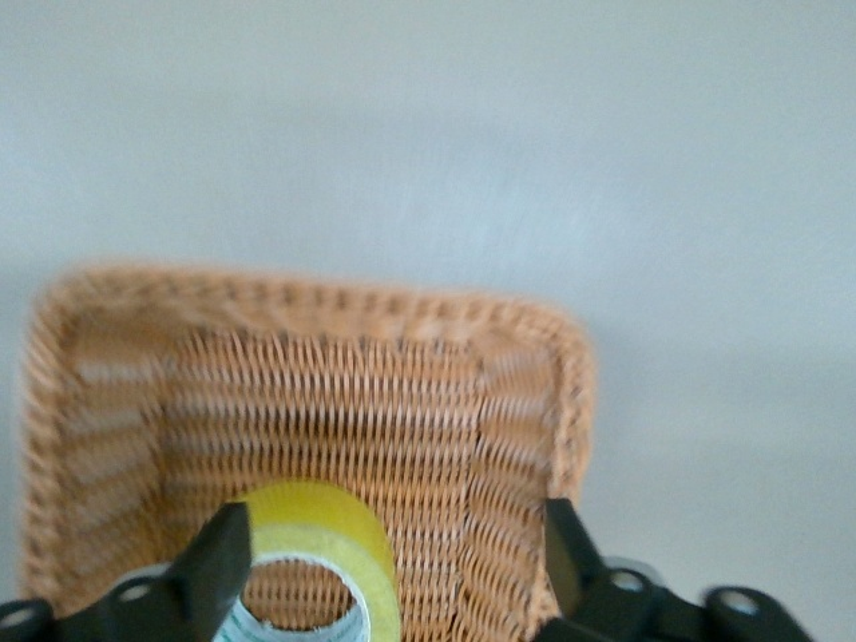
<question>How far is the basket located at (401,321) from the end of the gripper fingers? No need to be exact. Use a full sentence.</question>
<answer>The gap between the jaw tips and the basket located at (401,321) is about 0.09 metres.</answer>
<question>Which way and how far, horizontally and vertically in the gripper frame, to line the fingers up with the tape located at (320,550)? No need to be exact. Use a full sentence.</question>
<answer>The alignment correction needed for the tape located at (320,550) in the gripper frame is 0.04 metres left and 0.05 metres down.</answer>
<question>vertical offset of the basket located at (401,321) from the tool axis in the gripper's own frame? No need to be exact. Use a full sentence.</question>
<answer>In the tool frame, the vertical correction needed to align with the basket located at (401,321) is 0.05 metres up.</answer>
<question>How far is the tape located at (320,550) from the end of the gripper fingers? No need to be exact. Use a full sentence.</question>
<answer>The gap between the jaw tips and the tape located at (320,550) is about 0.09 metres.</answer>
